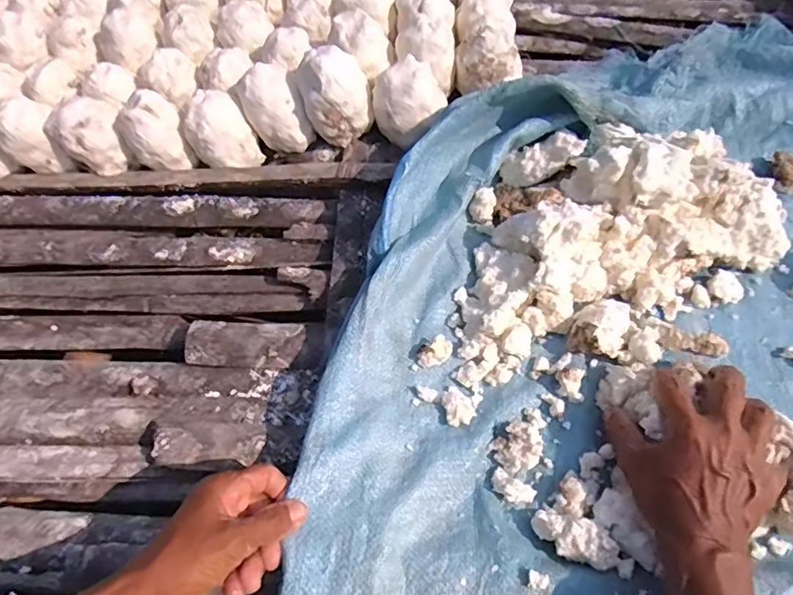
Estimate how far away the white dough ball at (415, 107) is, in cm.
65.9
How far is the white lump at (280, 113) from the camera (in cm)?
68.0
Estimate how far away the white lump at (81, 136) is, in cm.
69.2
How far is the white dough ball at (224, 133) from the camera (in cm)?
68.6
